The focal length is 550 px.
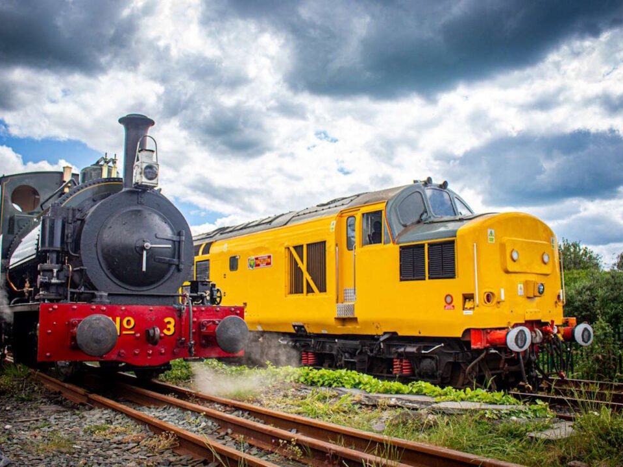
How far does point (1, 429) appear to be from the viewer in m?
5.57

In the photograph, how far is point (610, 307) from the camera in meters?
12.5

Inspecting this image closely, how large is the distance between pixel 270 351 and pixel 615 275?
8.39m

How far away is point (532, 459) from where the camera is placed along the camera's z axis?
4.21 metres

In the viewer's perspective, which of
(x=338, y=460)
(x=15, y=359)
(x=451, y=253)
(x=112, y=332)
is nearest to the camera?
(x=338, y=460)

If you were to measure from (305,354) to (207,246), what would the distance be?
4.53 meters

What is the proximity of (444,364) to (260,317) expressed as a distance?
438 cm

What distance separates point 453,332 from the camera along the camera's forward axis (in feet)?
25.4

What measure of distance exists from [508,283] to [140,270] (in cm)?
518

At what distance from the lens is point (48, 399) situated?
23.5 feet

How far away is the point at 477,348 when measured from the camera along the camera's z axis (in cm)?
766

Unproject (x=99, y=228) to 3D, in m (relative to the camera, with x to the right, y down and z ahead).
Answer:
(-2.85, -0.06, 7.41)

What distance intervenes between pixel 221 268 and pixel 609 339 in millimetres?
8089

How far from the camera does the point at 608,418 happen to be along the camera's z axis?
454 centimetres

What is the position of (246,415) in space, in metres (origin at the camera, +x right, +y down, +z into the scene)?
(-0.70, 1.99, 6.04)

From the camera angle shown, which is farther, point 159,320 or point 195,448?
point 159,320

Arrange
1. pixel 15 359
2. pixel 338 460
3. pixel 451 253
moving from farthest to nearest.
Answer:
1. pixel 15 359
2. pixel 451 253
3. pixel 338 460

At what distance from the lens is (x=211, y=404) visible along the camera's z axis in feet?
21.7

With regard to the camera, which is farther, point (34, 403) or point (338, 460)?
point (34, 403)

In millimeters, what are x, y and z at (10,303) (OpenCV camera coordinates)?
(-5107, 1186, 9351)

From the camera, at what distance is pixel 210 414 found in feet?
18.9

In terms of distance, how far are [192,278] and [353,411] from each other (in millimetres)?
3528

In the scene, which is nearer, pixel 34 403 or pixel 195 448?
pixel 195 448
